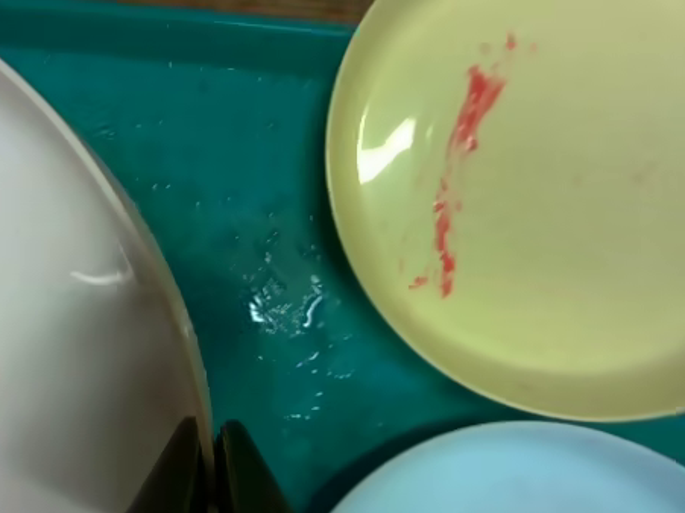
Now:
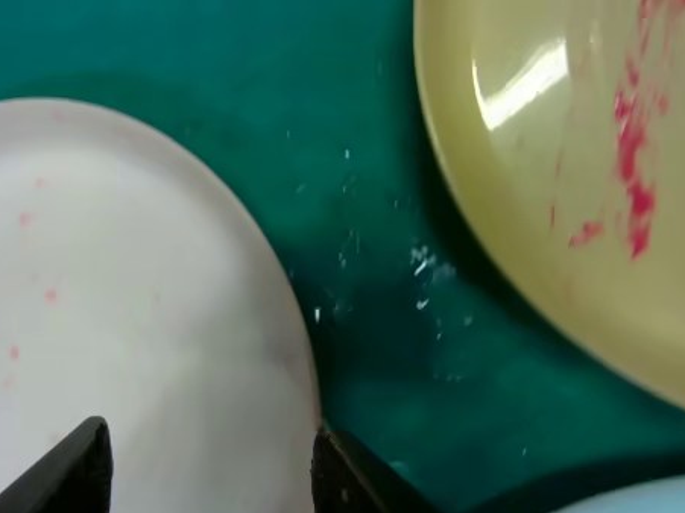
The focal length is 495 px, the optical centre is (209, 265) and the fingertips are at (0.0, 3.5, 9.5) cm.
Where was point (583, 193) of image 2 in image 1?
[417, 255]
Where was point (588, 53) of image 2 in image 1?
[421, 171]
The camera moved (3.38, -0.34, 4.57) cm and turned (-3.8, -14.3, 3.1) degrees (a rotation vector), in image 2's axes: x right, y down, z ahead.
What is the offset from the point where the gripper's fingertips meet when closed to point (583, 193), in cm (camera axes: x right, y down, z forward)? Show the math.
Same point in image 1: (417, 255)
Lens distortion: small
With the camera's turn undone = (417, 255) rotated by (3.8, 14.3, -3.1) degrees = (583, 201)
Disparity in y = 201 − 193 = 8 px, too small to triangulate
Estimated depth ≈ 12.0 cm
Right of the camera = (x − centre x) × depth ÷ focal length = (583 − 209) × 12.0 ÷ 495 = 9.1 cm
Down from the camera = (y − centre y) × depth ÷ focal length = (193 − 265) × 12.0 ÷ 495 = -1.7 cm
From the fingertips = (right, down, depth) − fingertips = (9.1, -1.7, 12.0) − (0.0, 3.5, 9.5) = (9.1, -5.2, 2.5) cm
Between the fingers? no
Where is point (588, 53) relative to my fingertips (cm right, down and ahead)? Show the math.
Same point in image 1: (421, 171)
Lens distortion: small
With the camera's turn undone = (421, 171) rotated by (3.8, 14.3, -3.1) degrees = (586, 101)
Disparity in y = 101 − 53 = 48 px
Pixels from centre = 101 − 265 = -164 px
Depth = (focal length × move down − pixels from centre × move ahead) ÷ disparity = (495 × (-0.34) − (-164) × 4.57) ÷ 48 = (-168.3 − (-749.48)) ÷ 48 = 581.18 ÷ 48 = 12.1 cm
Right of the camera = (x − centre x) × depth ÷ focal length = (588 − 209) × 12.1 ÷ 495 = 9.3 cm
Down from the camera = (y − centre y) × depth ÷ focal length = (53 − 265) × 12.1 ÷ 495 = -5.2 cm
From the fingertips = (right, down, depth) − fingertips = (9.3, -5.2, 12.1) − (0.0, 3.5, 9.5) = (9.3, -8.7, 2.6) cm
Between the fingers? no
